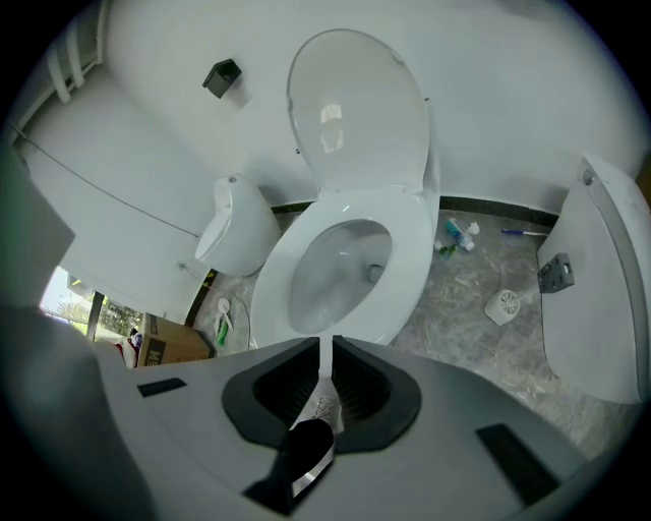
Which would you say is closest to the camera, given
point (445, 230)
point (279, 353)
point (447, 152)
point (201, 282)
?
point (279, 353)

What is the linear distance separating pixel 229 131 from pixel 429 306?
4.828 feet

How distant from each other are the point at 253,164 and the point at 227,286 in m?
1.064

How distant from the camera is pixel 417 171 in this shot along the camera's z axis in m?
0.303

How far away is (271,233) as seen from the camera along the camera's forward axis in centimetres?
112.8

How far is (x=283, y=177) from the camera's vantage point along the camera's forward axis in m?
1.003

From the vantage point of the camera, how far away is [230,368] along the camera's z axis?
57mm

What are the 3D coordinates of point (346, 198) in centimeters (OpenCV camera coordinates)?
(6.0, -17.3, 41.1)

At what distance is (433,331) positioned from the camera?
1.524 feet

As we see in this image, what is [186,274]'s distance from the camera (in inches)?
48.67

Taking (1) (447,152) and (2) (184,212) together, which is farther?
(2) (184,212)

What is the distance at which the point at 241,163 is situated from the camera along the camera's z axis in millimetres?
987

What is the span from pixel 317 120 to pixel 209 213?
1548 mm

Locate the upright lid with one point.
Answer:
[356, 113]

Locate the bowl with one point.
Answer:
[341,270]

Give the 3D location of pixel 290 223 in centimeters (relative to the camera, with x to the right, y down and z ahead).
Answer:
(-30.1, -32.6, 129.9)

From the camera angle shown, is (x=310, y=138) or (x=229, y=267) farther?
(x=229, y=267)

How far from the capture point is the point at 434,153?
0.264 meters

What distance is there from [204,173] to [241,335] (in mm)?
1546
